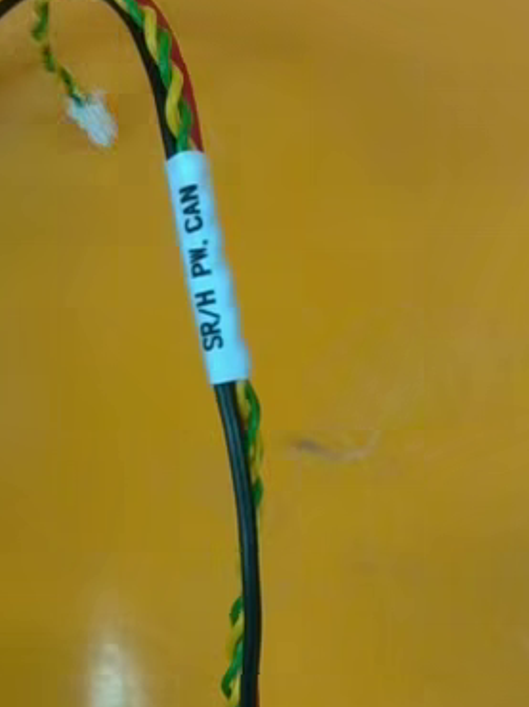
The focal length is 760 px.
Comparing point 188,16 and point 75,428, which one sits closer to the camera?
point 188,16

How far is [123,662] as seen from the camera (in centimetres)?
17.1

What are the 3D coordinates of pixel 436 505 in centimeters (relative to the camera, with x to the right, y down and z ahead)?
(3.7, 3.3, 16.0)

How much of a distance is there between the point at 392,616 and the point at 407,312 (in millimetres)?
70

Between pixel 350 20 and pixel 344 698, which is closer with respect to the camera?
pixel 350 20

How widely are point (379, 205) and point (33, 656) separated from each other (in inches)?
5.03

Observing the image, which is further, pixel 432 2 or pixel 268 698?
pixel 268 698

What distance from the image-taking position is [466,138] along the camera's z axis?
0.459 feet

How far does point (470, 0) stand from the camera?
0.440ft

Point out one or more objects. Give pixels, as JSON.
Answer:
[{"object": "labelled cable", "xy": [205, 279]}]

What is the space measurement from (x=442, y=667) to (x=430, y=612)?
1.6cm

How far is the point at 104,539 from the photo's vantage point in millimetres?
162

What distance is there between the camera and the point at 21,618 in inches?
6.63

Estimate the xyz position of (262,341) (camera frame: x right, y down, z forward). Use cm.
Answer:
(0.0, -0.2, 15.0)

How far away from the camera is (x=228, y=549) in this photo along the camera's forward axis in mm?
163

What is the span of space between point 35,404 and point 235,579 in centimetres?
5.8

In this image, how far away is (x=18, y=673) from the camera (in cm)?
17.3

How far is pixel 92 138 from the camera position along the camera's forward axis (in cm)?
14.0
